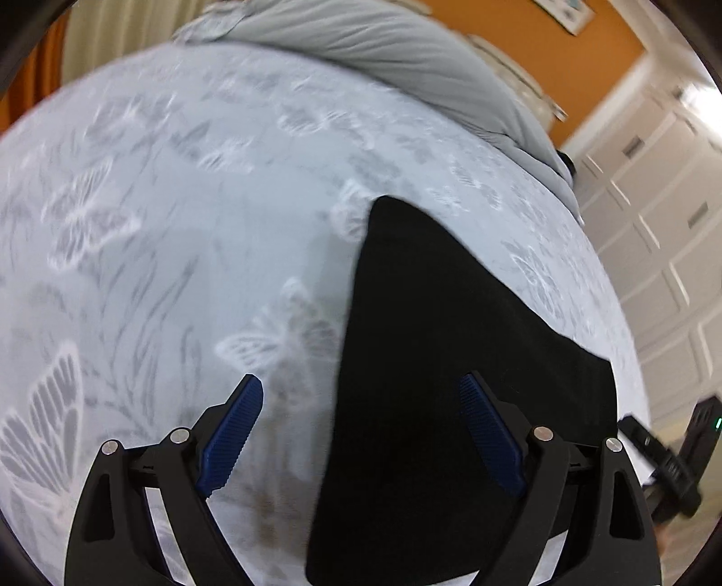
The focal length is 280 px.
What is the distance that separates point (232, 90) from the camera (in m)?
0.28

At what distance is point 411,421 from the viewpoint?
13.4 centimetres

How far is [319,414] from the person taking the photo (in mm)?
142

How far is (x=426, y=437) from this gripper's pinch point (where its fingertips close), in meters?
0.05

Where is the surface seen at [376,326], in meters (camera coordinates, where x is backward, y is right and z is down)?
(-0.164, 0.008, 0.013)

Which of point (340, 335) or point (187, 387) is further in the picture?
point (340, 335)

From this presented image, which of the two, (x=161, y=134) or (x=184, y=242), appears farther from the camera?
(x=161, y=134)

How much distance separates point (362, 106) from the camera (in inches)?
16.61

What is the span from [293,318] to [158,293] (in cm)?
8.5

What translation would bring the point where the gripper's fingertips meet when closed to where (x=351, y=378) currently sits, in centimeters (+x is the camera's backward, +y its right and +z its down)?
(-1.5, -0.6, 0.5)

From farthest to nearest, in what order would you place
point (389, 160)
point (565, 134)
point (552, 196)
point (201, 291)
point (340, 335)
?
point (565, 134), point (552, 196), point (389, 160), point (340, 335), point (201, 291)

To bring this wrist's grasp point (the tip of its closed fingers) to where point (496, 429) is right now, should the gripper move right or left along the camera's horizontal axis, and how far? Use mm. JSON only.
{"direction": "right", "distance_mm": 44}

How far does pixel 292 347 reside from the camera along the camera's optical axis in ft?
0.51

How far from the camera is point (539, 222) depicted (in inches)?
21.10

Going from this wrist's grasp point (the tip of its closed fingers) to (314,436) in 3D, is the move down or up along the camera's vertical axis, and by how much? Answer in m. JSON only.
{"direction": "down", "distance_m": 0.035}

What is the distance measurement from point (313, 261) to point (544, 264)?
40.9cm

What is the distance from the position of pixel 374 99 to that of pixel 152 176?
1.670 ft

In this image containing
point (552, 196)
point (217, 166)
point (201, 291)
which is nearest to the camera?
point (201, 291)

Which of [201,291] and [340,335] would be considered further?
[340,335]

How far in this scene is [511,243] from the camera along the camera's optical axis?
1.210ft

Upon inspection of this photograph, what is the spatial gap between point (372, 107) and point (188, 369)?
531mm

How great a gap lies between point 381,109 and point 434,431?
55.4 cm

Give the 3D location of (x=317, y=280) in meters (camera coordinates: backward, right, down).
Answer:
(-0.185, -0.030, -0.015)

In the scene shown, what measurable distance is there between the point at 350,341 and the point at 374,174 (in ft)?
0.71

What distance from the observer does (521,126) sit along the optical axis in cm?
74.4

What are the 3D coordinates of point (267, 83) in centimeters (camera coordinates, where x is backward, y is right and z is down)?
(-33.3, -15.6, -36.2)

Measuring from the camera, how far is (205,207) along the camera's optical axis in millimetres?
171
